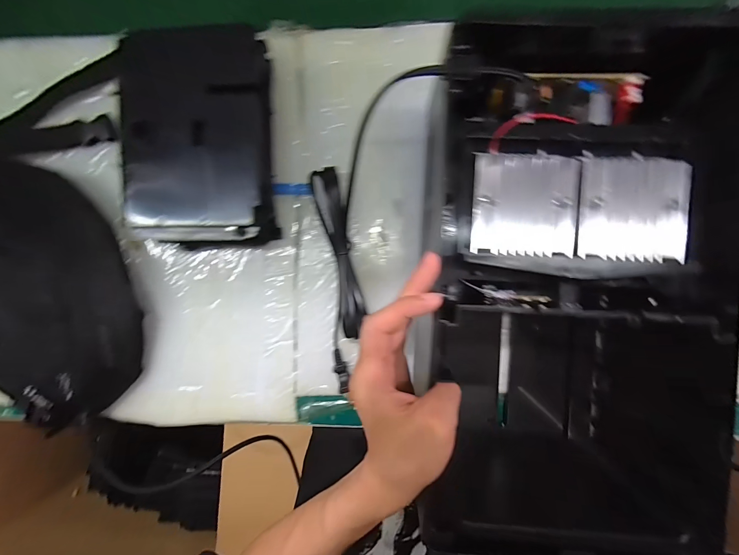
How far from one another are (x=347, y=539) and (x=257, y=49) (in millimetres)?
427

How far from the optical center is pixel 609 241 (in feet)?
0.702

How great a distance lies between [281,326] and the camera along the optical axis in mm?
343

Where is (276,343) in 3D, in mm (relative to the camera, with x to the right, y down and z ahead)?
(-103, 73, 343)

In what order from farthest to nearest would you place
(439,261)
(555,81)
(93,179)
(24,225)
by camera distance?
1. (93,179)
2. (24,225)
3. (555,81)
4. (439,261)

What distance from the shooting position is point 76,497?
94.3cm

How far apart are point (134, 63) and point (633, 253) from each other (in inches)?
16.66

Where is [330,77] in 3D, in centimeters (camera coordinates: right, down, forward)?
(-4.2, -21.6, 33.8)

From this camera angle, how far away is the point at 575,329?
0.327m

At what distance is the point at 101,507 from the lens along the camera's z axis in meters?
1.019

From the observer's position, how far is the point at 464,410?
1.114ft

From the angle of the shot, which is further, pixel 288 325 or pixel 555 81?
pixel 288 325

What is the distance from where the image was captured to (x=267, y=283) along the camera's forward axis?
34.3 centimetres

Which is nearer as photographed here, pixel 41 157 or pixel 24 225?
pixel 24 225

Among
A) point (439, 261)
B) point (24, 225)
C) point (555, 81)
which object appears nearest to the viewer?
point (439, 261)

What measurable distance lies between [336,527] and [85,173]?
0.430m

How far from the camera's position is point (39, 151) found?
355 millimetres

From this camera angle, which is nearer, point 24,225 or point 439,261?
point 439,261

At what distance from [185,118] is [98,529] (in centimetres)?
146.0

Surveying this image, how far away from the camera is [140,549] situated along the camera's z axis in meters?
1.197

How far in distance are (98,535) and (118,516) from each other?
2.57 inches

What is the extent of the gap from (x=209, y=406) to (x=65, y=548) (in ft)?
4.086

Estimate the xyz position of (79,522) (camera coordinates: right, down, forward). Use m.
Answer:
(-0.914, 0.773, 0.983)
